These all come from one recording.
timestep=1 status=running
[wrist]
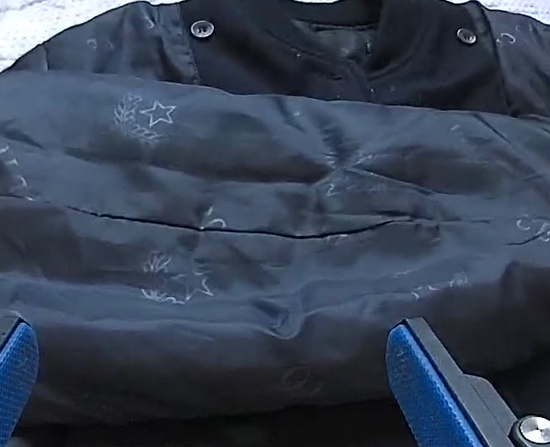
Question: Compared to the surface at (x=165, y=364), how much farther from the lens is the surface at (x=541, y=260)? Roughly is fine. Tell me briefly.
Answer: Around 30 mm deeper.

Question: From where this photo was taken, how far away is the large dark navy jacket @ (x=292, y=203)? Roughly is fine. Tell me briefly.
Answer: Approximately 220 mm.

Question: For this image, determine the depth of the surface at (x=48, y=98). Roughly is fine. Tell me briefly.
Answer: 229 mm from the camera.

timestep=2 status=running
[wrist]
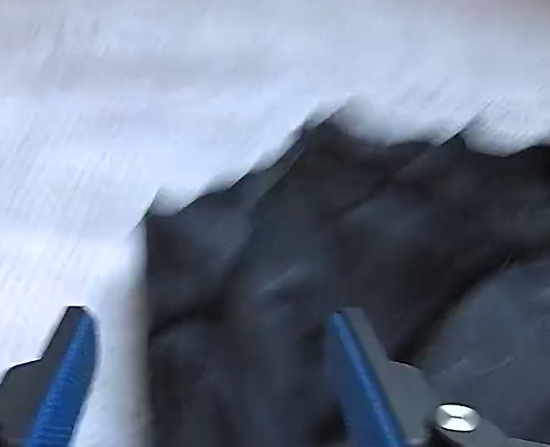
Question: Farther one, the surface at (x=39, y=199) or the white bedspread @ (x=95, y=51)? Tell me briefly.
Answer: The white bedspread @ (x=95, y=51).

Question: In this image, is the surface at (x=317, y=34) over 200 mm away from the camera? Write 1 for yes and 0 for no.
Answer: 1

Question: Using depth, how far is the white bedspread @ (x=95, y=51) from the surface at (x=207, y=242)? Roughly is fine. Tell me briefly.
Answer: Roughly 228 mm.

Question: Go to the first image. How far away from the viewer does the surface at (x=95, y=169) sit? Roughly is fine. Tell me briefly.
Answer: Close to 214 mm.

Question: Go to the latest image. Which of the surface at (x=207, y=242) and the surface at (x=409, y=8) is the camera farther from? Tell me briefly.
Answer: Looks like the surface at (x=409, y=8).

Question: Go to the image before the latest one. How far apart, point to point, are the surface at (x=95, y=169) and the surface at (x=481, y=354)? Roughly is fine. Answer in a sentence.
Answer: My estimate is 178 mm.

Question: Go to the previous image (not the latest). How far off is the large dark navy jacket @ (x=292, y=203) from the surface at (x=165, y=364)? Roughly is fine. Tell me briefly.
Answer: About 87 mm apart.

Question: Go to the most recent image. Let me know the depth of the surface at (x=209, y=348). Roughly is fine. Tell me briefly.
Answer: About 219 mm.

